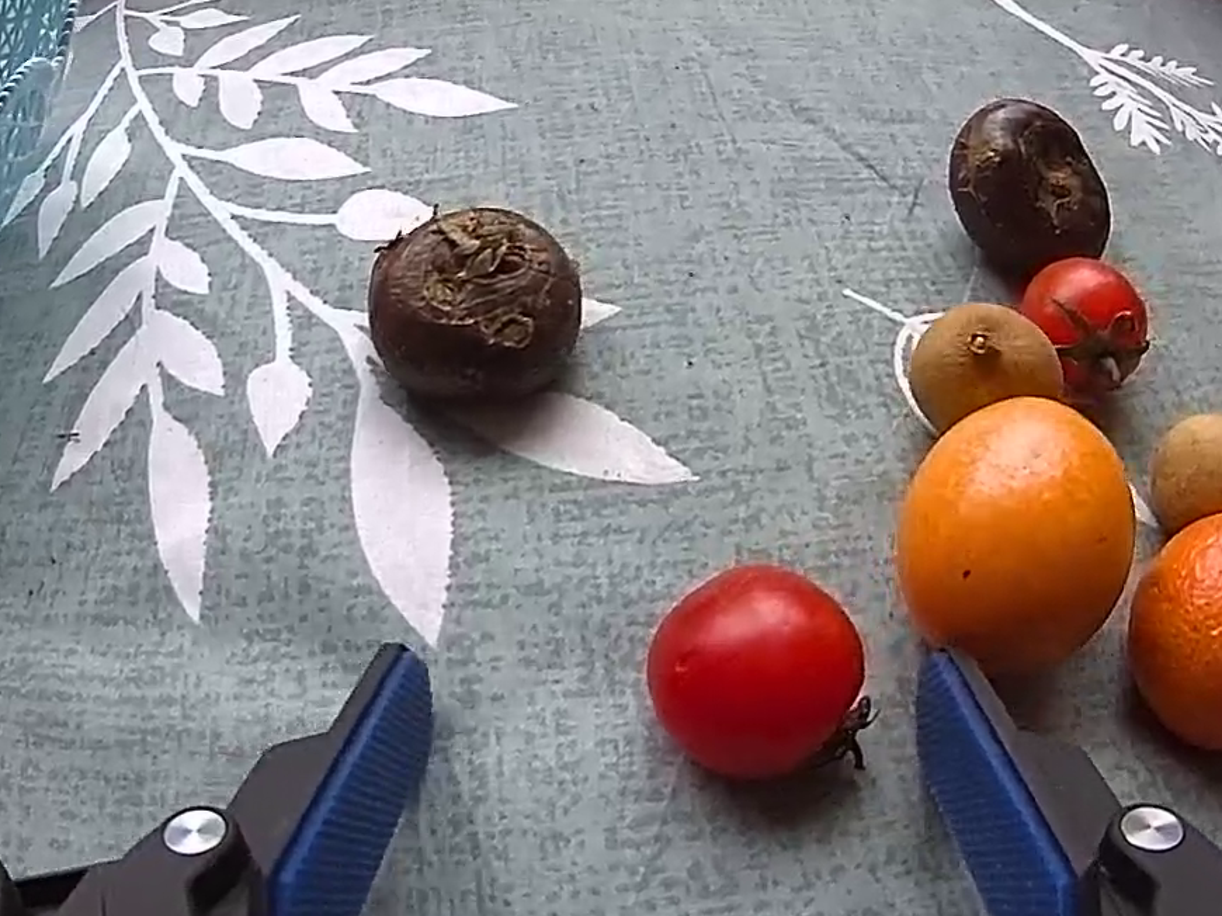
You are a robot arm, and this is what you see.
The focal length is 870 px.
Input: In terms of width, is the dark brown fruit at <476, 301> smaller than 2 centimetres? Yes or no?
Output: no
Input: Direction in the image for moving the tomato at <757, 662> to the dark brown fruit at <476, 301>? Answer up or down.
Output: up
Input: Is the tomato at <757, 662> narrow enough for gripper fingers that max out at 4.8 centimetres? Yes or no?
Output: yes
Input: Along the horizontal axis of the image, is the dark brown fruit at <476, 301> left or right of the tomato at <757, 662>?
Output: left
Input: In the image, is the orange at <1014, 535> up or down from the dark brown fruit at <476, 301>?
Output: down
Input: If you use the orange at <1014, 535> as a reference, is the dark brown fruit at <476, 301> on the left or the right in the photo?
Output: left
